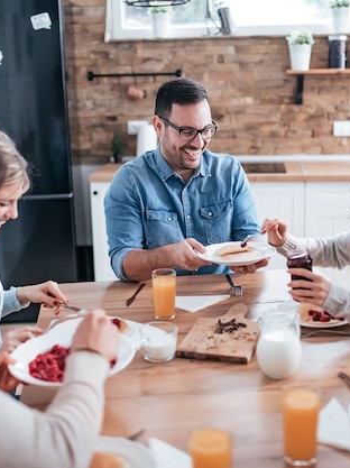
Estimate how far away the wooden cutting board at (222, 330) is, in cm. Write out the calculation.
Opposite edges: (178, 344), (256, 344)
Physical size: about 20.2 cm
Size in pixels = 256 - 178 = 78 px
Focal length: about 620 px
Distance from the camera = focal length * physical size / size in pixels = 620 * 20.2 / 78 = 160.6 cm
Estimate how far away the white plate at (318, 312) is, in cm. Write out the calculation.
Opposite edges: (278, 308), (346, 320)
Physical size: about 19.0 cm
Size in pixels = sqrt((346 - 278)^2 + (320 - 308)^2) = 69 px
Distance from the camera = focal length * physical size / size in pixels = 620 * 19.0 / 69 = 170.7 cm
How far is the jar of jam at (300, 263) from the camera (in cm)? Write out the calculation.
Opposite edges: (299, 252), (299, 280)
Physical size: about 7.5 cm
Size in pixels = 280 - 252 = 28 px
Distance from the camera = focal length * physical size / size in pixels = 620 * 7.5 / 28 = 166.1 cm
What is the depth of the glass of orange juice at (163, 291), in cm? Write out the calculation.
Opposite edges: (163, 268), (163, 320)
Physical size: about 15.1 cm
Size in pixels = 320 - 268 = 52 px
Distance from the camera = focal length * physical size / size in pixels = 620 * 15.1 / 52 = 180.0 cm
